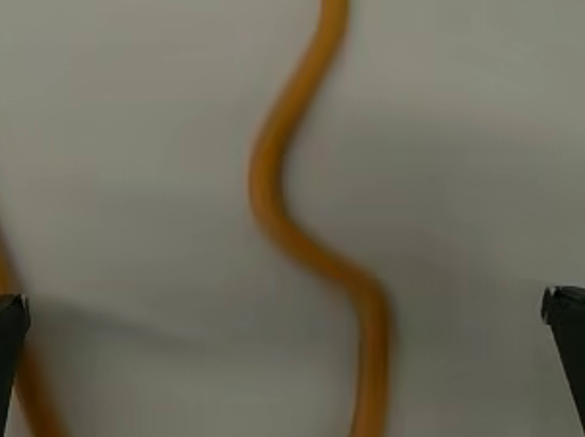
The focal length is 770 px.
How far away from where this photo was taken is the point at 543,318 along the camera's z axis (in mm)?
105

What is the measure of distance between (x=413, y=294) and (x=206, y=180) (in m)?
0.03

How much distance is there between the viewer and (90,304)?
0.10 metres

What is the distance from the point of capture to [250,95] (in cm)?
10.9

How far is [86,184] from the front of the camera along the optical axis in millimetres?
103

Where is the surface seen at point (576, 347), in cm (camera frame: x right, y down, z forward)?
(3.5, 1.6, 9.7)

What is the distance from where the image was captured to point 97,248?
10.1cm

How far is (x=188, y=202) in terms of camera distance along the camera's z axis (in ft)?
0.34

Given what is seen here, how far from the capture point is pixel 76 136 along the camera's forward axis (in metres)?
0.10

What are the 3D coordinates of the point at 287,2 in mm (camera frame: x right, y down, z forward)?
(-1, -32, 114)

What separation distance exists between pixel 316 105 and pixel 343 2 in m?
0.02

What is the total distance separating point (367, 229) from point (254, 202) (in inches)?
0.62

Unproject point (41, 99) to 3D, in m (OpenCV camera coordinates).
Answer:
(-0.035, -0.017, 0.104)

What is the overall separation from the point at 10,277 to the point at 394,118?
0.06 m

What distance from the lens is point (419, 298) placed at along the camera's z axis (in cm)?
10.5

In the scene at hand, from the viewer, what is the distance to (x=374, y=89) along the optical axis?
0.366 ft
